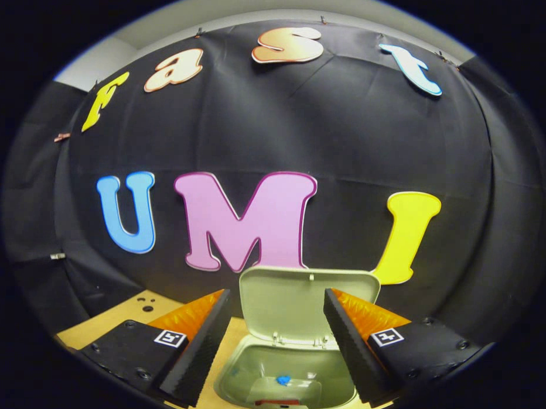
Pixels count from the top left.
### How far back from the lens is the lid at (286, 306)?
around 22.6 cm

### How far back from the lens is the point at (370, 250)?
around 39.8 cm

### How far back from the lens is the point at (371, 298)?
around 19.8 cm

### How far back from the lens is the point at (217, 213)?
around 44.4 cm

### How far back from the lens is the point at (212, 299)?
around 12.0 cm

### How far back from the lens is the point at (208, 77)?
around 37.7 cm

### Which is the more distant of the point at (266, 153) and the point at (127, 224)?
the point at (127, 224)

